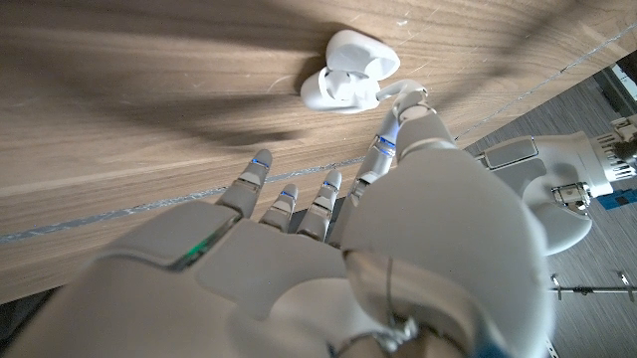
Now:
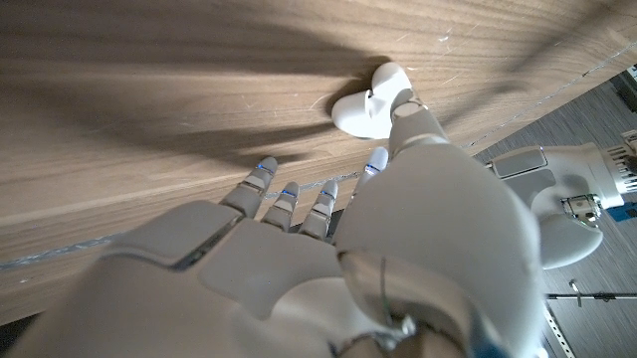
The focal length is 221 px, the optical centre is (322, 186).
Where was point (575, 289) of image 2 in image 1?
[556, 283]
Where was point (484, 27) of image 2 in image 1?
[445, 12]
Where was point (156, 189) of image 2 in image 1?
[110, 173]
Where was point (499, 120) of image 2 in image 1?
[480, 115]
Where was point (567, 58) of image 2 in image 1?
[541, 51]
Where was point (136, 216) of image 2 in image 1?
[94, 201]
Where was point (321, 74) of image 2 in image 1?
[273, 54]
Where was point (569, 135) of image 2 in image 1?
[556, 133]
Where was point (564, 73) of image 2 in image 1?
[541, 67]
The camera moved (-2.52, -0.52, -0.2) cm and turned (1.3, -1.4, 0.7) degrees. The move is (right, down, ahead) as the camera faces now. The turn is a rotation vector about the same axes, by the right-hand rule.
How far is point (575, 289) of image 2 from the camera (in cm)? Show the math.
Same point in image 1: (556, 283)
Lens distortion: small, but non-square pixels can throw off triangulation
Depth: about 135.1 cm
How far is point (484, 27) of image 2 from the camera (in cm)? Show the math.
Same point in image 1: (445, 12)
Lens distortion: small, but non-square pixels can throw off triangulation
Depth: about 14.9 cm
